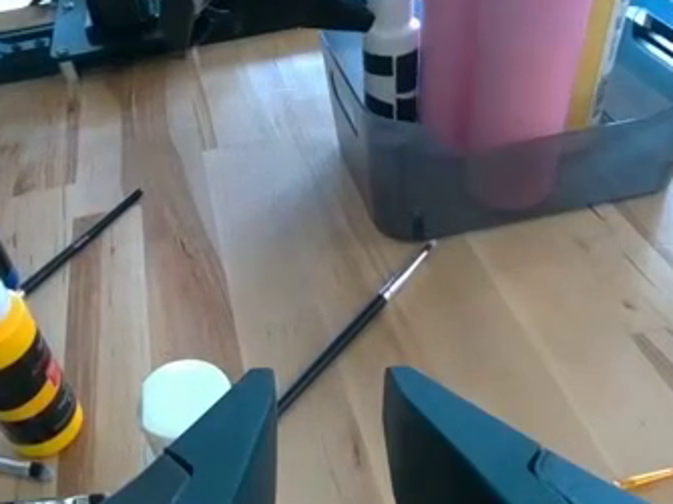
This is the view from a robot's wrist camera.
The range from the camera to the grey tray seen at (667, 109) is 34.4 cm.
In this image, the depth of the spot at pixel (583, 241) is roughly 36.2 cm.
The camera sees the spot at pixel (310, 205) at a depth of 39.8 cm.
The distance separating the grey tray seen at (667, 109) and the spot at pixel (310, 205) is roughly 19.4 cm.
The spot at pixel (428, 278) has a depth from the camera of 34.7 cm.
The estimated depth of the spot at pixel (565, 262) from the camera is 35.1 cm.
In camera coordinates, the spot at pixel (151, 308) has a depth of 34.0 cm.
